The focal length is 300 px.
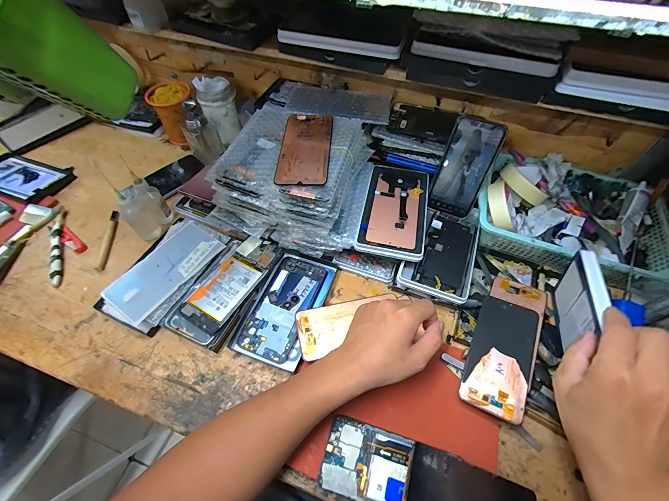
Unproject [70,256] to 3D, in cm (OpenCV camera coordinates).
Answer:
(-42.6, 0.9, 48.5)

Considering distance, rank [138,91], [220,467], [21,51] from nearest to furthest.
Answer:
1. [21,51]
2. [220,467]
3. [138,91]

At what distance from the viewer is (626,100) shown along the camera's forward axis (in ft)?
1.169

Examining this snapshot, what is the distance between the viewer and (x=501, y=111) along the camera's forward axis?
1.577ft

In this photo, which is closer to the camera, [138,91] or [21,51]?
[21,51]

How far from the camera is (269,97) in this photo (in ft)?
1.724

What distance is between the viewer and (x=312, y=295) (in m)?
0.457

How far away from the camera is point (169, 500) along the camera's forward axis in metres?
0.274

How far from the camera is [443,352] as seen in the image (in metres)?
0.402

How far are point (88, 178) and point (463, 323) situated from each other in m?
0.728

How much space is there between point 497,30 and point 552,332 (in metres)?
0.385

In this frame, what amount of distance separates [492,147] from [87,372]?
63.9cm

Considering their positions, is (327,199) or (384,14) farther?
(384,14)

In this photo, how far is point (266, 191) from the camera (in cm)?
41.7

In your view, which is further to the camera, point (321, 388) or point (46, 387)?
point (46, 387)

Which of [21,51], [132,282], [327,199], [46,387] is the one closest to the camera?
[21,51]

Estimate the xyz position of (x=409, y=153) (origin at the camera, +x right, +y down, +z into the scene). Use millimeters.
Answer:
(123, -160, 493)

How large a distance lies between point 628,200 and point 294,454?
600 mm

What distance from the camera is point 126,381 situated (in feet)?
1.252

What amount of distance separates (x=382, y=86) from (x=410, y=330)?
418 millimetres

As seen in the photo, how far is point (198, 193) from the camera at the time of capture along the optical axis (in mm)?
550

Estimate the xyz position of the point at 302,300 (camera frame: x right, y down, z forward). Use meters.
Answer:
(-0.049, 0.075, 0.452)

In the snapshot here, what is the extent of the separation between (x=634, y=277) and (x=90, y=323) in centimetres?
74.7
